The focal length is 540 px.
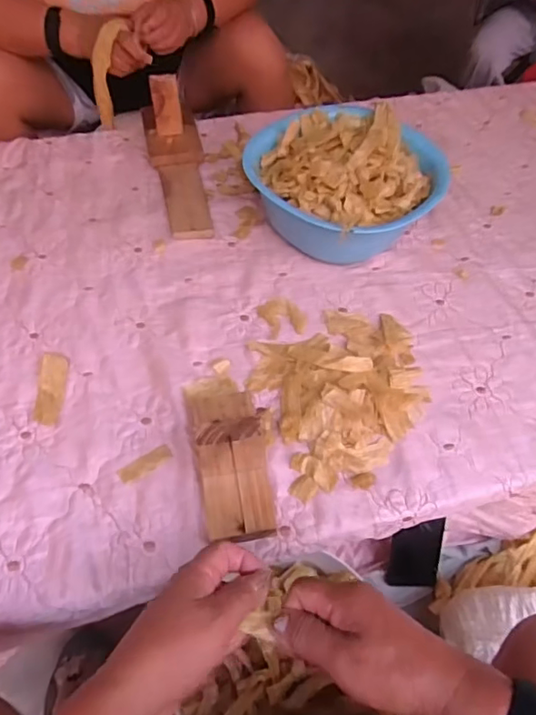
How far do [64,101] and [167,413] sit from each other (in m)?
0.734

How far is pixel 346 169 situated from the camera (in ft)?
2.391

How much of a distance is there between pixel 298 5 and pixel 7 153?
1590mm

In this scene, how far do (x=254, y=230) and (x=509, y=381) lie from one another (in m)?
0.410

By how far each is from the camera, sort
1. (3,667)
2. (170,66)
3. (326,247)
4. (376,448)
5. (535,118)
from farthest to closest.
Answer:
(170,66) → (535,118) → (3,667) → (326,247) → (376,448)

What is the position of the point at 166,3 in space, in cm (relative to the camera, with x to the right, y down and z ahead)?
(-15.6, -54.5, 83.8)

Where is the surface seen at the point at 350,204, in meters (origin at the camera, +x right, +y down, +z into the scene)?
(0.108, -0.201, 0.715)

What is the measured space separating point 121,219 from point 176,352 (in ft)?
0.876

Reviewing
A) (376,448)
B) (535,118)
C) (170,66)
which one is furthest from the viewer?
(170,66)

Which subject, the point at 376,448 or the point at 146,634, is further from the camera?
the point at 376,448

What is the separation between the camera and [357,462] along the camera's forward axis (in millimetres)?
588

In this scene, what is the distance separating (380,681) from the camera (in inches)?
13.35

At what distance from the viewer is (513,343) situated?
70.7 cm

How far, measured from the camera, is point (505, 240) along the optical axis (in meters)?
0.811

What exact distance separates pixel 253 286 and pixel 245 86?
531 millimetres

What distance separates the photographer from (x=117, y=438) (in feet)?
1.985

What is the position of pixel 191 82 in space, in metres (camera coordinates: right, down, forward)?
(-0.154, -0.550, 1.089)

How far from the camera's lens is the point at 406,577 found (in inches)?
34.00

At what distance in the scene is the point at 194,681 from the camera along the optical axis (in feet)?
1.139

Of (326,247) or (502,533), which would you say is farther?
(502,533)

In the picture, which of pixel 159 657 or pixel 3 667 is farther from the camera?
pixel 3 667

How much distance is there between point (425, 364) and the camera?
0.679m

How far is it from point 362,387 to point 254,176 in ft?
1.033
